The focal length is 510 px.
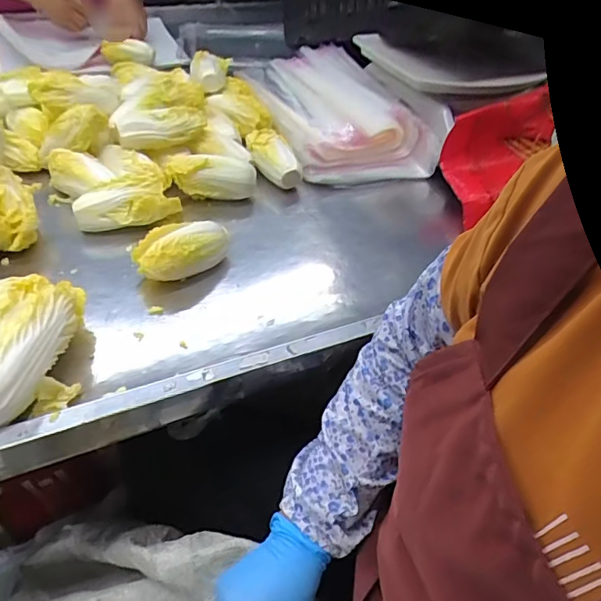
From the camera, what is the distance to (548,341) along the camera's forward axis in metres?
0.231

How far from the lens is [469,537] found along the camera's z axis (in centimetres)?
24.4

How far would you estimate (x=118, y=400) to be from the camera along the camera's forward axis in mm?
432

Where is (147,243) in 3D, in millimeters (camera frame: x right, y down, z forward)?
(-166, -62, 557)

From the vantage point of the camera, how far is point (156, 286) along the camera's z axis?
1.885ft

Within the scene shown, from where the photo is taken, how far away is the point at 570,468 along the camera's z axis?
0.208 m

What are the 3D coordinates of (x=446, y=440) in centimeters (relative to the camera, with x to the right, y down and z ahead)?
(7.7, 7.4, 27.1)

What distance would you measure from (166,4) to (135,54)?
28.8cm

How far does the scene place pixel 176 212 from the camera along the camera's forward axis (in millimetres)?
667

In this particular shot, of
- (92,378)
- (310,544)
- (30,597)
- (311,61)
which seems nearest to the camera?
(310,544)

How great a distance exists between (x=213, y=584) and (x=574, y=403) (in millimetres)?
433

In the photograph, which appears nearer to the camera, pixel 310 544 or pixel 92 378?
pixel 310 544

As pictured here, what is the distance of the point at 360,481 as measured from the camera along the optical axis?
0.434m

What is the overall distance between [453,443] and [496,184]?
0.542 metres

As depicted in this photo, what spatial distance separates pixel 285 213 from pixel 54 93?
329 millimetres

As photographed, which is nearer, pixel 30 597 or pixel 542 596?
pixel 542 596

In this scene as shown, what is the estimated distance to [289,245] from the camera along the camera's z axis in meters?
0.650

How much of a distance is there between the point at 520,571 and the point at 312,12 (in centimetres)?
111.8

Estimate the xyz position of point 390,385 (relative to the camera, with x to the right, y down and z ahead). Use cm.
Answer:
(7.6, 7.2, 43.5)

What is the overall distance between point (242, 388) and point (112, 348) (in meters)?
0.138

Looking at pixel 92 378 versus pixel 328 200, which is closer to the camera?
pixel 92 378

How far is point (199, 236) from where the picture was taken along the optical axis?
571mm

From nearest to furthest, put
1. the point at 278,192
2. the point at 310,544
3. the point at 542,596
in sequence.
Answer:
the point at 542,596 → the point at 310,544 → the point at 278,192
